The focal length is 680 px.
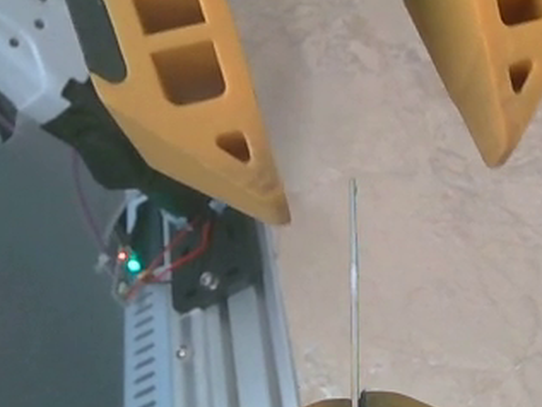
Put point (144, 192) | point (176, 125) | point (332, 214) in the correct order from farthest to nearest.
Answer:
point (144, 192) > point (332, 214) > point (176, 125)

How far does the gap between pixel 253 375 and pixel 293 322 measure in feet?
0.132

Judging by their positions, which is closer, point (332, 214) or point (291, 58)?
point (332, 214)

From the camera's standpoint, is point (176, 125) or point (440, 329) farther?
point (440, 329)

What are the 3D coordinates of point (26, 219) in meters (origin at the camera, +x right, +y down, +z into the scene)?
(-0.229, 0.015, 0.673)

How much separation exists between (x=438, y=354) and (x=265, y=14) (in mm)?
392

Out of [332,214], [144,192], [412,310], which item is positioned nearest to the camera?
[412,310]

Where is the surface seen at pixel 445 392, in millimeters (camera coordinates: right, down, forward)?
(92, 100, 349)

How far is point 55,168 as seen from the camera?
695 millimetres

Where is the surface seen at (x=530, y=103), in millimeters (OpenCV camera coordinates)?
(48, -19, 120)

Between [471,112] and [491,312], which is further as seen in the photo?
[491,312]

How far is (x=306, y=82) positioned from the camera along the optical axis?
1.805 feet

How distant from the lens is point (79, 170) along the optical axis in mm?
666

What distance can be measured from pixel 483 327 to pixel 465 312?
0.014 metres

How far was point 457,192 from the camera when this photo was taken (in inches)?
16.17

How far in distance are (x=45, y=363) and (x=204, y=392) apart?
16.5 centimetres

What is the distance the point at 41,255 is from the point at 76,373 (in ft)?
0.480

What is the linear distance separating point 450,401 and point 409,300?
6.6cm

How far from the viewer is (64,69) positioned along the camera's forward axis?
408mm

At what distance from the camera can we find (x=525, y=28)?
0.386 ft

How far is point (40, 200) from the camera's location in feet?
2.228

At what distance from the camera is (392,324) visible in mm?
389

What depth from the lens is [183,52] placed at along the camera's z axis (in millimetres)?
117
